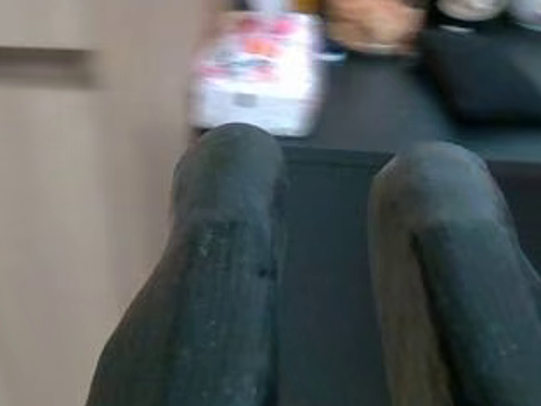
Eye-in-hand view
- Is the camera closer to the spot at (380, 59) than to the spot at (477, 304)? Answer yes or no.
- no
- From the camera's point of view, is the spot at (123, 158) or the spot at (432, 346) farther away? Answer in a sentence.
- Checking the spot at (432, 346) against the spot at (123, 158), the farther from the camera turns out to be the spot at (123, 158).
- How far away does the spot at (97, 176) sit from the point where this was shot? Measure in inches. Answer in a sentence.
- The spot at (97, 176) sits 16.2 inches from the camera.
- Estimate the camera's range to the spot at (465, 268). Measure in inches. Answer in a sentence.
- Judging by eye, the spot at (465, 268) is 2.7 inches from the camera.
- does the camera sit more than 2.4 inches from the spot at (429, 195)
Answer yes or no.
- yes
